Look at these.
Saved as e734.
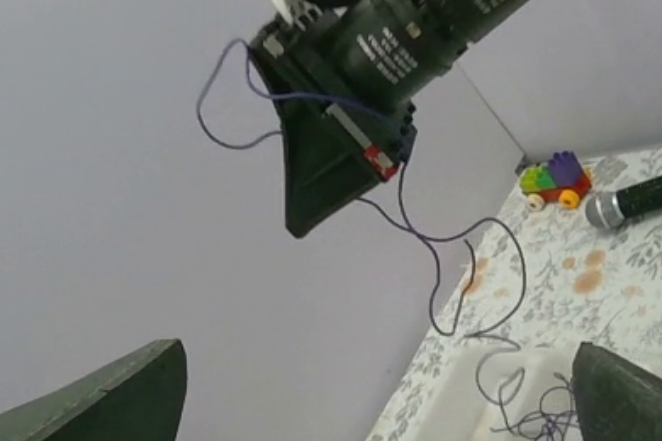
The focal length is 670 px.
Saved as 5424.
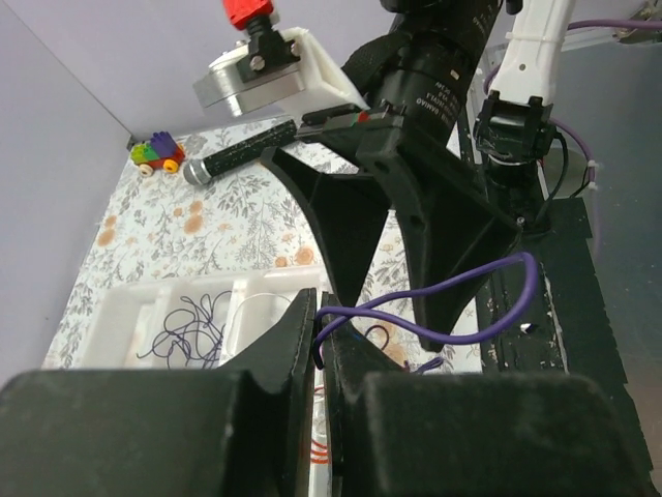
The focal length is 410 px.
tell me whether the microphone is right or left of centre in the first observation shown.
right
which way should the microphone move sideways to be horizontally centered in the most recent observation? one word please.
right
